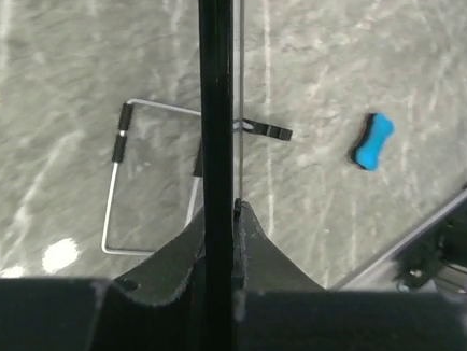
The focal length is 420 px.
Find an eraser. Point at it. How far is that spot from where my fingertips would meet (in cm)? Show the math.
Where the fingertips would meet: pixel (230, 208), depth ≈ 14.9 cm
Eraser: pixel (369, 140), depth ≈ 52.6 cm
Ahead = object depth - fingertip depth = 52.6 - 14.9 = 37.7 cm
Right of the fingertips ≈ 15.9 cm
Down from the fingertips ≈ -3.9 cm
Total distance = sqrt(ahead^2 + right^2 + down^2) = sqrt(37.7^2 + 15.9^2 + (-3.9)^2) = 41.1 cm
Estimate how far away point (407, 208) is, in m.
0.597
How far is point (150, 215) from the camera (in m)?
0.426
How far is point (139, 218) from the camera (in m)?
0.421
